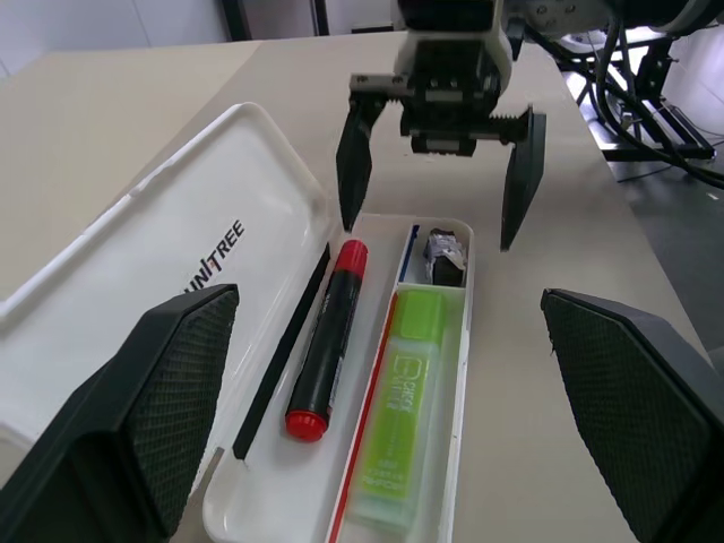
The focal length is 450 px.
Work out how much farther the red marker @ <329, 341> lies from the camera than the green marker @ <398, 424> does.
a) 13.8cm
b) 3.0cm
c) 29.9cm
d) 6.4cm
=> b
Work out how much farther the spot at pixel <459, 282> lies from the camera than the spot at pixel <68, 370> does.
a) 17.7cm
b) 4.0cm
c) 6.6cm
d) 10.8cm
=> d
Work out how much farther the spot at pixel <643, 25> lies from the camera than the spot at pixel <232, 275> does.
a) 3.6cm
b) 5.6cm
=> b
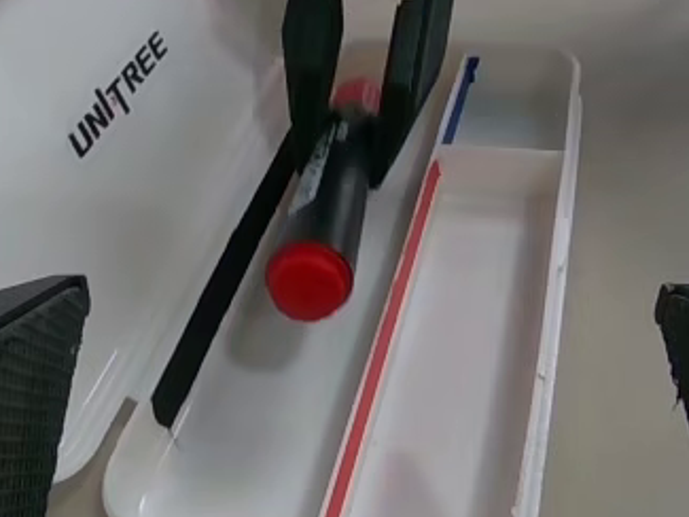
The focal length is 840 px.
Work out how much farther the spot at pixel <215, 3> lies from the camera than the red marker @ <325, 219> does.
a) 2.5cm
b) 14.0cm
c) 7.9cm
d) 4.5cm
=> d
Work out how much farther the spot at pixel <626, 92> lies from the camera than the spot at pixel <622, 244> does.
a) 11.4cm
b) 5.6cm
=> b
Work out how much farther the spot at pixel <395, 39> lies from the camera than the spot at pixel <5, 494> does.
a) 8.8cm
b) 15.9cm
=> b
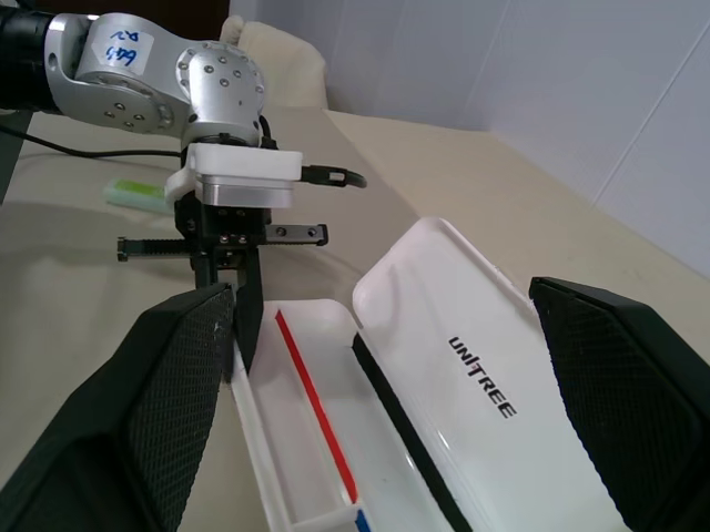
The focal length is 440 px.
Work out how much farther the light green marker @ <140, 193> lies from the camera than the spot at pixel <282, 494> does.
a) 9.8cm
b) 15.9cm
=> b
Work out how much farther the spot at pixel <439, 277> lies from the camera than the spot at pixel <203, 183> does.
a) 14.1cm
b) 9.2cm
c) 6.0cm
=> b
